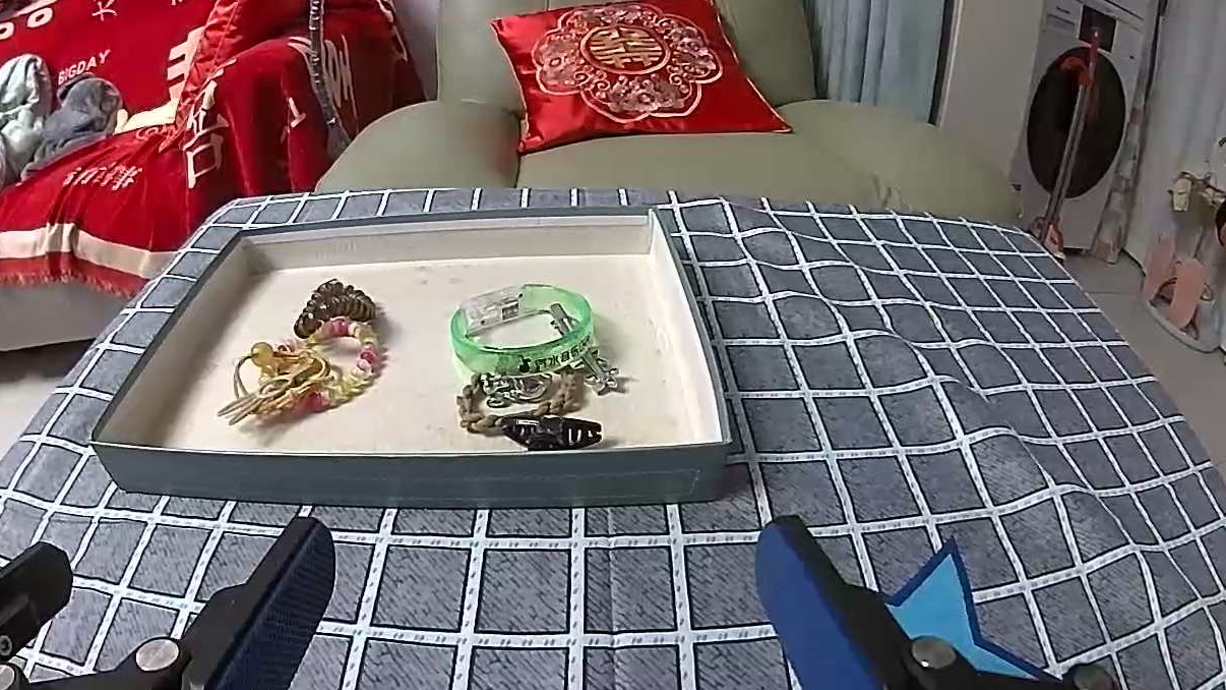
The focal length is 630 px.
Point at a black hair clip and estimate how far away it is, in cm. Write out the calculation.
Pixel: (556, 430)
Edges: (502, 433), (602, 433)
Span in pixels = 602 - 502 = 100 px
Real span ≈ 4.5 cm
Depth = focal length × real span / span in pixels = 630 × 4.5 / 100 = 28.4 cm
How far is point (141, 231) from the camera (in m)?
0.902
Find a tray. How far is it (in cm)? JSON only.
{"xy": [375, 458], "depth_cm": 23.3}
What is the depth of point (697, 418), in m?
0.284
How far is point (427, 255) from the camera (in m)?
0.412
